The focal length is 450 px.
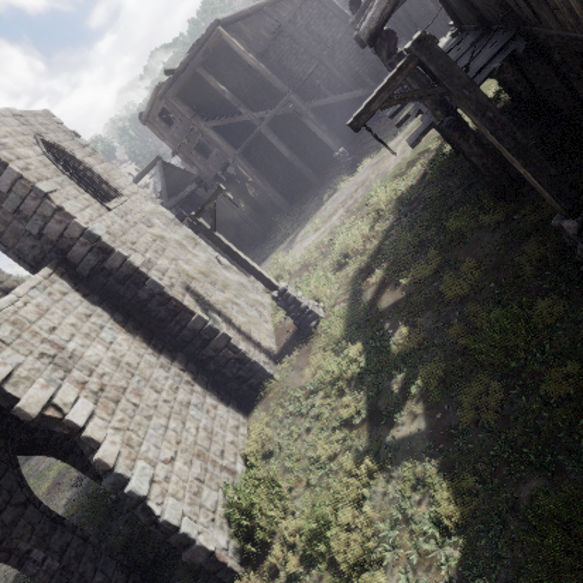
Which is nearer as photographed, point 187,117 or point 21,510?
point 21,510

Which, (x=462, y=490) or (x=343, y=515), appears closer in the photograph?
(x=462, y=490)

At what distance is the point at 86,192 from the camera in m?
13.1

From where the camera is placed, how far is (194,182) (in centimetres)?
2682

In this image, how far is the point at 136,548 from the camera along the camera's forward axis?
1229 cm

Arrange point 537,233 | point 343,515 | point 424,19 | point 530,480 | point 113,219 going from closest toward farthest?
1. point 530,480
2. point 343,515
3. point 537,233
4. point 113,219
5. point 424,19

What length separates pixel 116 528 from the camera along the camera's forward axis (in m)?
14.2

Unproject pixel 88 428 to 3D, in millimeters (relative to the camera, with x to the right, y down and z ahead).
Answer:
(-3884, 2588, 8415)

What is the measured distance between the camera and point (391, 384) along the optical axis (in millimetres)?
10061

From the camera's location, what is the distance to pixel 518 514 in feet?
20.6

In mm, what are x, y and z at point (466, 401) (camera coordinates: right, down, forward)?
(2898, 1819, 8011)

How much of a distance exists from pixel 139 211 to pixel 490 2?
450 inches

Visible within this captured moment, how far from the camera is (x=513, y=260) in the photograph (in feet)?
31.8

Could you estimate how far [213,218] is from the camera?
44.0ft

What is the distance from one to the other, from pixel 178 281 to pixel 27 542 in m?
7.20

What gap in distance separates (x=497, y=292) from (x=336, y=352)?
4.52 m

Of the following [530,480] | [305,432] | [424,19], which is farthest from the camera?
[424,19]

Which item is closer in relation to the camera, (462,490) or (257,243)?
(462,490)

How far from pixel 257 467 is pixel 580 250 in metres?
8.12

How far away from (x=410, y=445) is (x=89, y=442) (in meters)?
5.91

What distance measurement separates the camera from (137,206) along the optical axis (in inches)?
603

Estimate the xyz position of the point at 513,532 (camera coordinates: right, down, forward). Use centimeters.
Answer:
(276, 302, 617)

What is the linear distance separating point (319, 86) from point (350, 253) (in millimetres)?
13098
